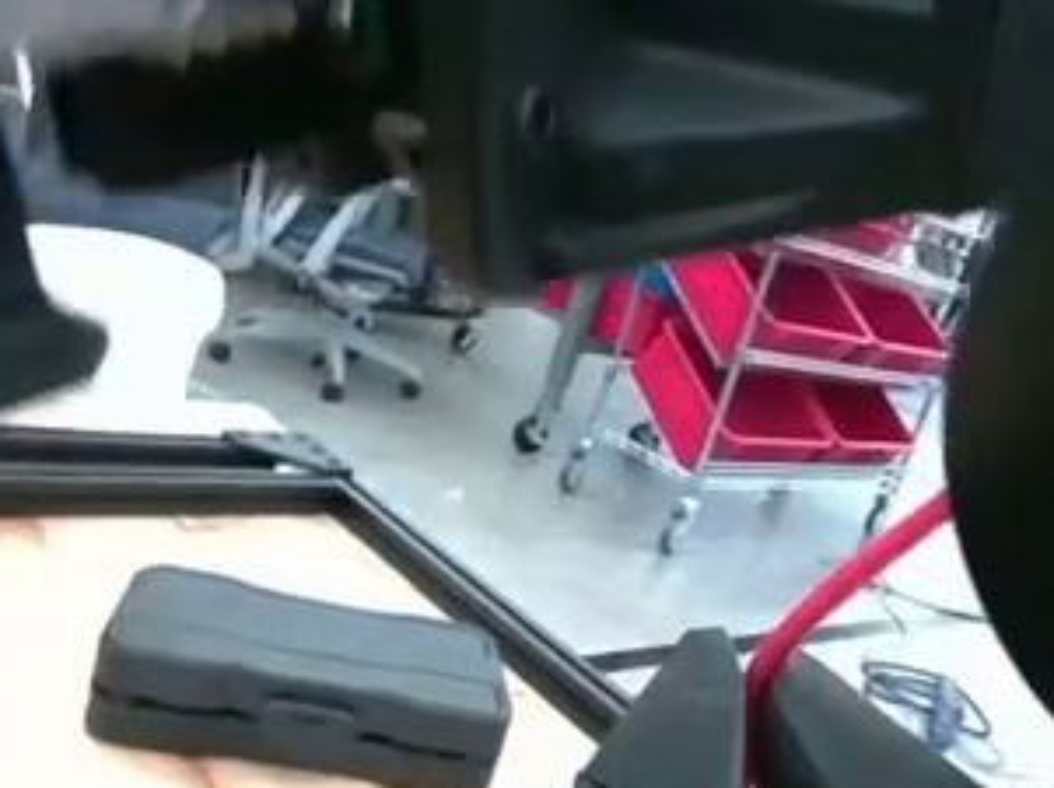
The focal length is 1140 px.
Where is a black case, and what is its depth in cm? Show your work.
Location: (264, 677)
Edges: (98, 648), (509, 716)
Size in pixels = √((509 - 98)² + (716 - 648)²) = 417 px
Real size ≈ 15.5 cm
Distance from the camera = focal length · real size / size in pixels = 1140 · 15.5 / 417 = 42.4 cm
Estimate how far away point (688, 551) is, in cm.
323.8
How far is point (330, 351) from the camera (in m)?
3.646
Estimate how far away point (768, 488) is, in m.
4.099
